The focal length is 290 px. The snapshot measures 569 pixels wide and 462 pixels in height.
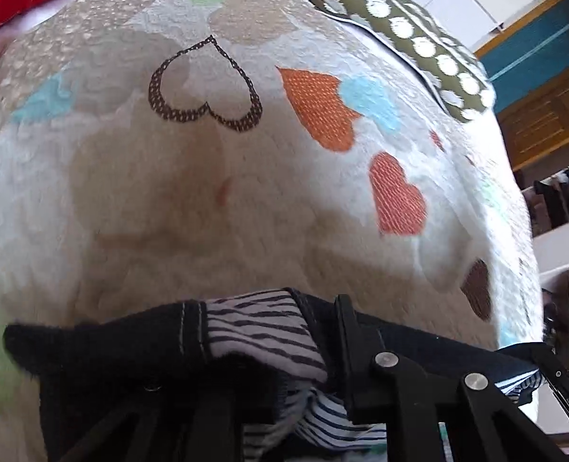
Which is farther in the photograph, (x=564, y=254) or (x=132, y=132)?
(x=564, y=254)

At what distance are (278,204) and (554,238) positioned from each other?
1772mm

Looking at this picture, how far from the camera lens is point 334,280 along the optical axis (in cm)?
20.8

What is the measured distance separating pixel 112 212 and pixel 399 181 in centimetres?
25.7

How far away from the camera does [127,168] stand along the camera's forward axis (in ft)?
0.55

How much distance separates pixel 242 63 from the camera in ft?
0.81

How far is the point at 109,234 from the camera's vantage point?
149 millimetres

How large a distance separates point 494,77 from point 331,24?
2890 mm

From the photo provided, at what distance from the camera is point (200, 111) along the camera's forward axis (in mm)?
207

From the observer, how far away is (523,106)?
199.2 centimetres

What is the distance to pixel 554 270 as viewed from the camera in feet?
3.48

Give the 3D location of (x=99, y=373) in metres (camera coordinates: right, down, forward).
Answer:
(-0.063, 0.047, 0.075)

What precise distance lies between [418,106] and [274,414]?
1.434ft

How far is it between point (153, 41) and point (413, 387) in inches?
11.84

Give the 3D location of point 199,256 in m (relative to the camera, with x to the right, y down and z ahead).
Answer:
(-0.052, 0.015, 0.172)

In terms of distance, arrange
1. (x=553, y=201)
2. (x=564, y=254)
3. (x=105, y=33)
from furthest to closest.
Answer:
1. (x=553, y=201)
2. (x=564, y=254)
3. (x=105, y=33)

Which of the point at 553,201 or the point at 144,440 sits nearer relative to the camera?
the point at 144,440

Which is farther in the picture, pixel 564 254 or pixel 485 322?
pixel 564 254

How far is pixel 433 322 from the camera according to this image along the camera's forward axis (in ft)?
0.80

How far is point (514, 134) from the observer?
2.00 metres

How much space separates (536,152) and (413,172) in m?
2.40

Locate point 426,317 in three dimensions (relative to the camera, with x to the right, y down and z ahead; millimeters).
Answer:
(130, 81, 241)

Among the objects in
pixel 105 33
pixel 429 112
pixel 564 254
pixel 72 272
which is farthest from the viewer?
pixel 564 254
